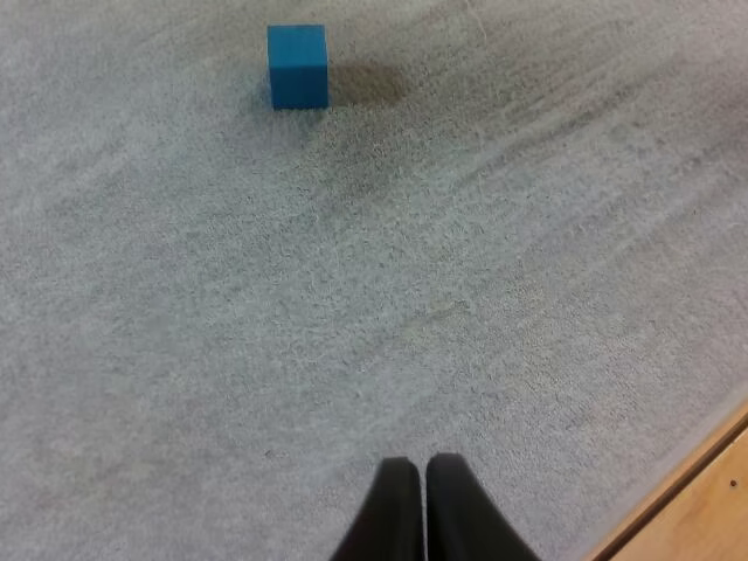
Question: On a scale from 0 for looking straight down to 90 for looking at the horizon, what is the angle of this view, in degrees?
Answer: ~31°.

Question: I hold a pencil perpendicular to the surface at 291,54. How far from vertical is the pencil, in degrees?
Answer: ~1°.

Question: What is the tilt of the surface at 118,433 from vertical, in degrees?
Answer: ~90°.

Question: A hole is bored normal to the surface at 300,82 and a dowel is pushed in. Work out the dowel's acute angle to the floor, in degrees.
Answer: ~1°.

